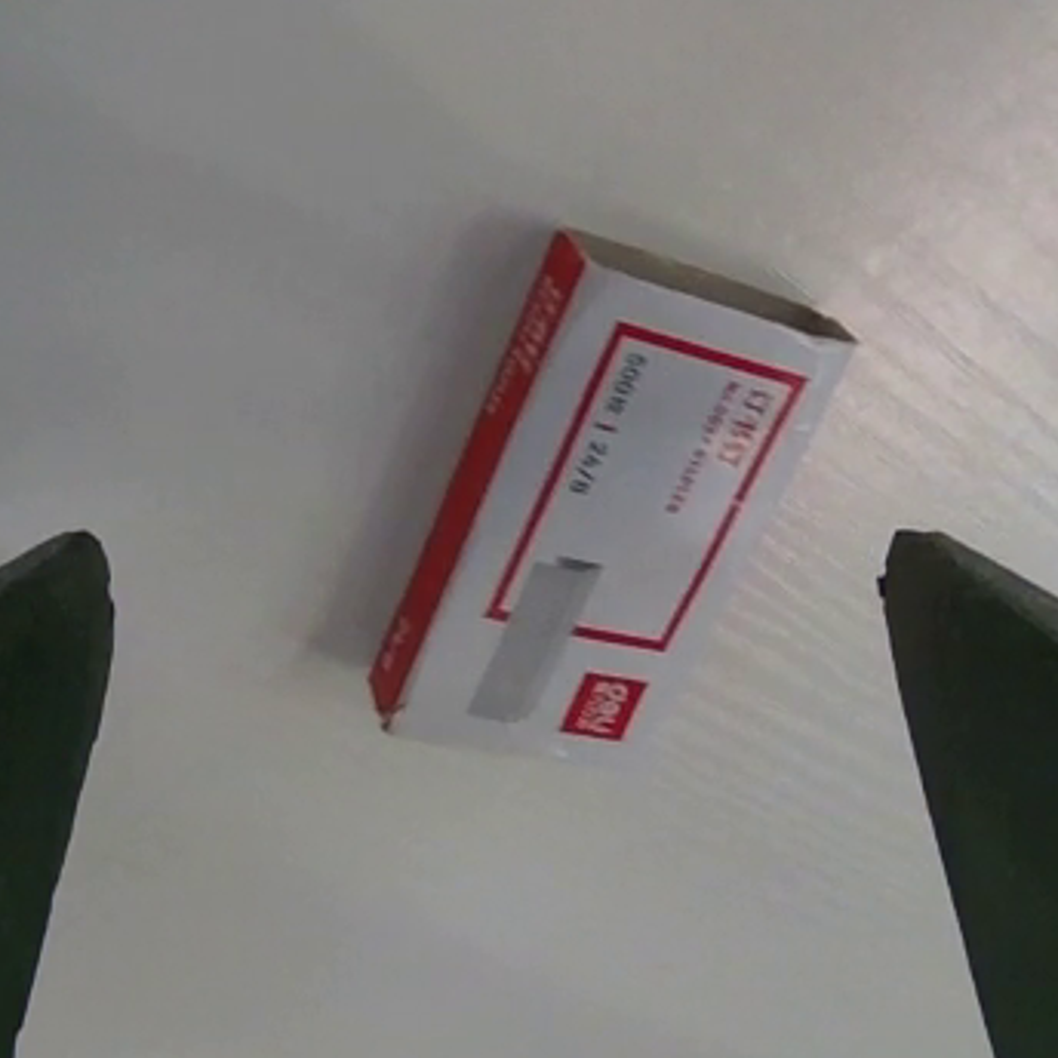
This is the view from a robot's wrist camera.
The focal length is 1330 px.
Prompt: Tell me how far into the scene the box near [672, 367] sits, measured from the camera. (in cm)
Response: About 16.0 centimetres

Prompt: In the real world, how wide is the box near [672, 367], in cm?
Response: About 3.9 centimetres

